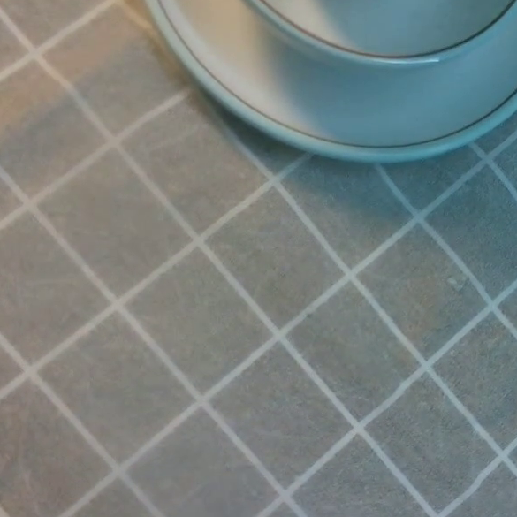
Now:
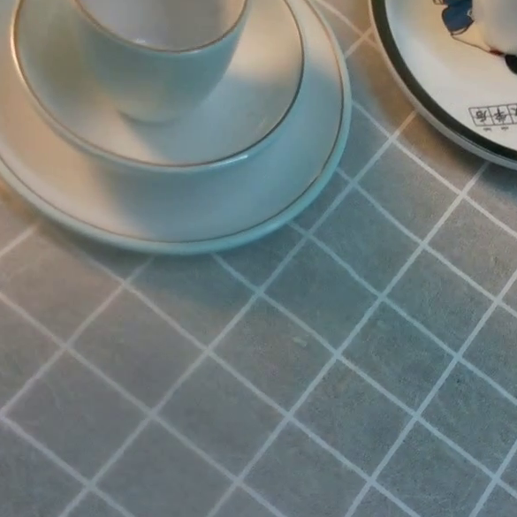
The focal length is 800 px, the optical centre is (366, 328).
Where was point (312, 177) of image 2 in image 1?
[508, 91]
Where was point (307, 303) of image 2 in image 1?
[469, 240]
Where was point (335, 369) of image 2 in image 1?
[486, 323]
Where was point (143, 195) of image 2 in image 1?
[312, 79]
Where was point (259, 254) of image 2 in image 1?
[427, 173]
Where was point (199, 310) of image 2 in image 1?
[349, 226]
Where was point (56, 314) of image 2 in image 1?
[193, 201]
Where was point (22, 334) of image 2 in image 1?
[153, 217]
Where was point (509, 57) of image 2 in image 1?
out of view
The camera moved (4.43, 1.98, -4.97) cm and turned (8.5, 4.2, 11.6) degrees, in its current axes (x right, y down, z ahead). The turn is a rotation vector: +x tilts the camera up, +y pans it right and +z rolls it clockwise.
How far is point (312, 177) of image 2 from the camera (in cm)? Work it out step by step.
In image 1: (508, 91)
Lens distortion: small
With the camera's turn undone = (508, 91) rotated by (-8.5, -4.2, -11.6) degrees = (408, 200)
Parallax in x = 408 - 312 = 96 px
Pixels from centre = 408 - 366 = 42 px
Depth = (focal length * move right - pixels from centre * move ahead) / parallax = (800 * 4.43 - 42 * (-4.97)) / 96 = (3544 - (-208.74)) / 96 = 3752.74 / 96 = 39.1 cm
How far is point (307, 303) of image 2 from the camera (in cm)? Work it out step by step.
In image 1: (469, 240)
Lens distortion: small
With the camera's turn undone = (469, 240) rotated by (-8.5, -4.2, -11.6) degrees = (402, 346)
Parallax in x = 402 - 307 = 95 px
Pixels from centre = 402 - 366 = 36 px
Depth = (focal length * move right - pixels from centre * move ahead) / parallax = (800 * 4.43 - 36 * (-4.97)) / 95 = (3544 - (-178.92)) / 95 = 3722.92 / 95 = 39.2 cm
